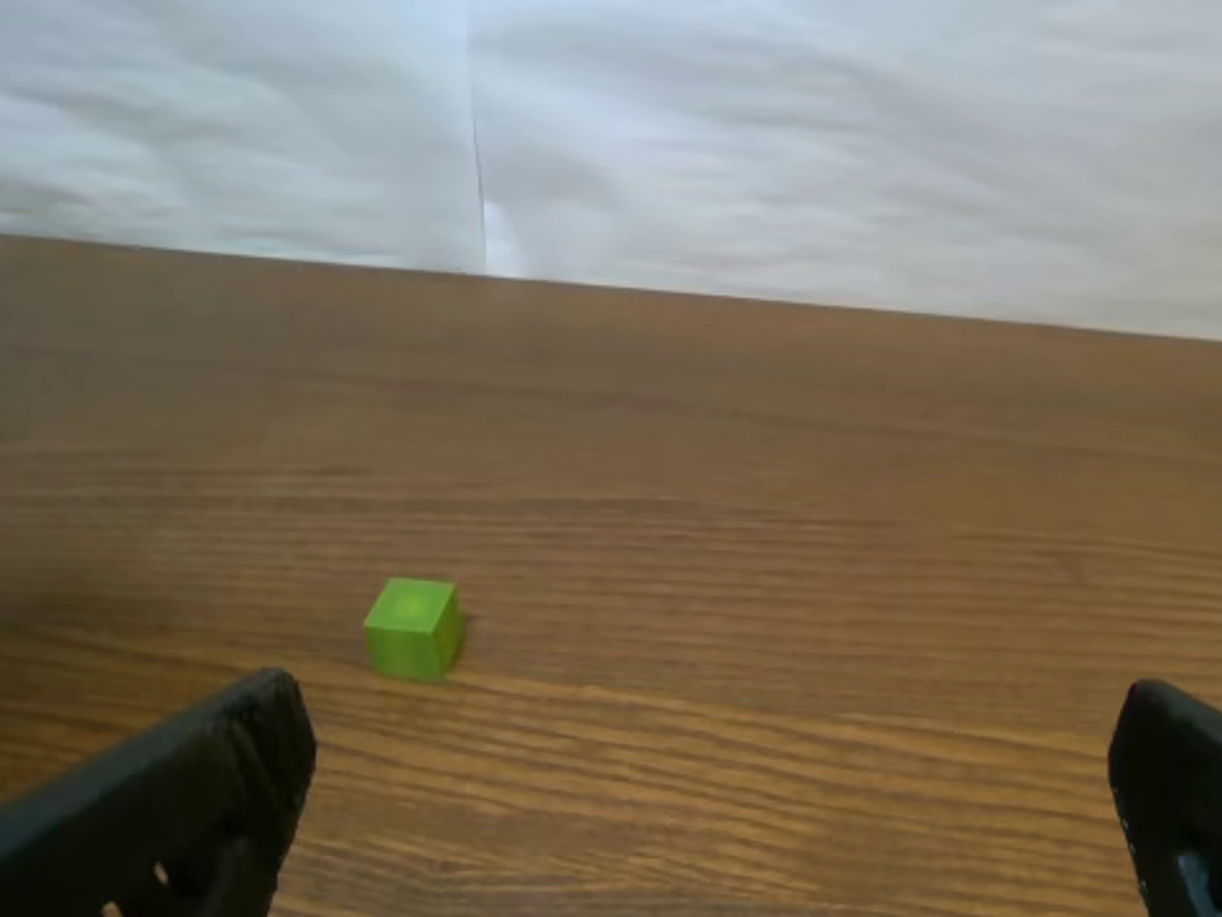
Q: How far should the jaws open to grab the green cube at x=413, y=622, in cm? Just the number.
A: 4
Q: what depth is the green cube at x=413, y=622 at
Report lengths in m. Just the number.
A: 0.31
